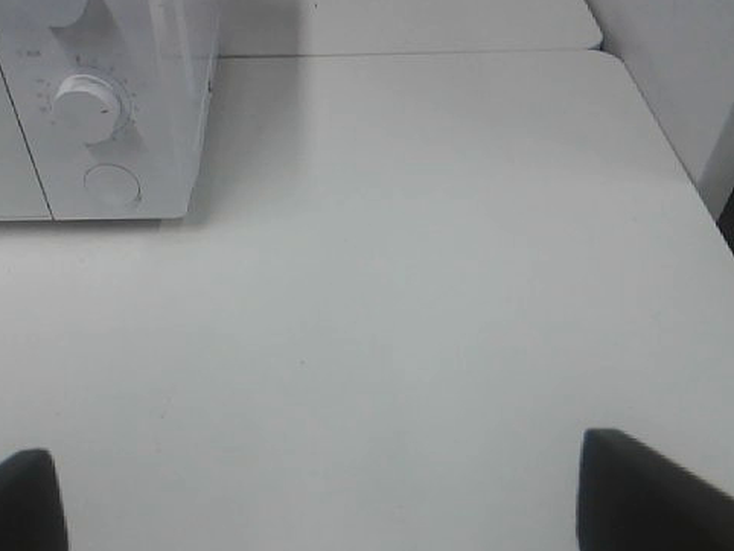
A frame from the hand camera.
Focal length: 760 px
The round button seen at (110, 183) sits 502 millimeters from the camera.
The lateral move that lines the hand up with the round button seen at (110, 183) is 122 millimeters to the left.
